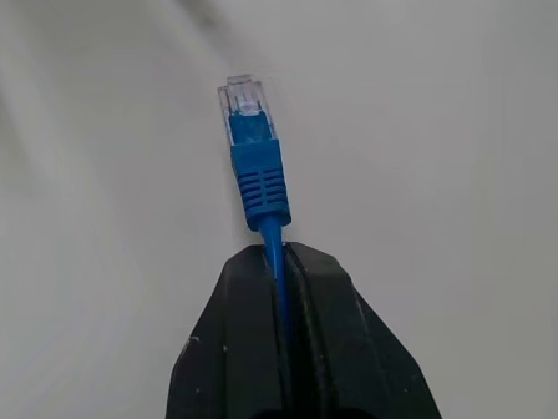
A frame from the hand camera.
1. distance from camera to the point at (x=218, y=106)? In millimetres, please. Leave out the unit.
145
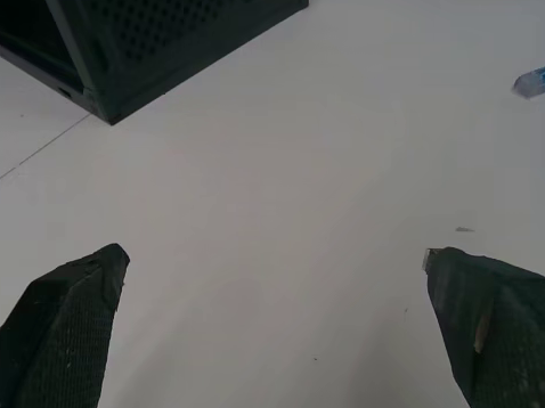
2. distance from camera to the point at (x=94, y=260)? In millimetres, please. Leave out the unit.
90
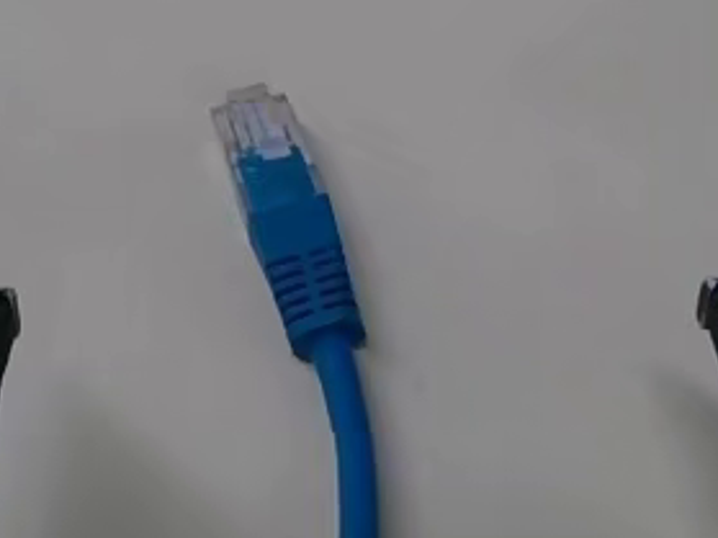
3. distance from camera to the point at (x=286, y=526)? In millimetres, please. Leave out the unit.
117
